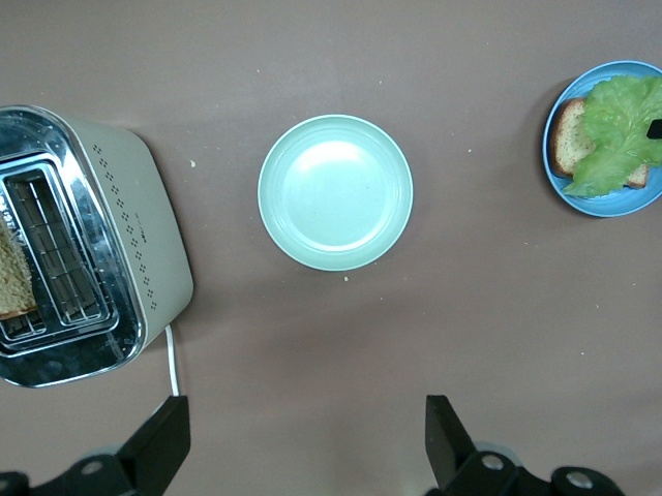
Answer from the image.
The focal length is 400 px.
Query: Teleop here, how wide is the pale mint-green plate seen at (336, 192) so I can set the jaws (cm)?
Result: Around 20.0 centimetres
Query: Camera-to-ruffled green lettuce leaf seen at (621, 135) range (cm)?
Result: Around 49.9 centimetres
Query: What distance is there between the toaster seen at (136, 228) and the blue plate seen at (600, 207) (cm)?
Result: Around 58.1 centimetres
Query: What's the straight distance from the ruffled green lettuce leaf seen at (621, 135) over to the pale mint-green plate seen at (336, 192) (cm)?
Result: Around 36.5 centimetres
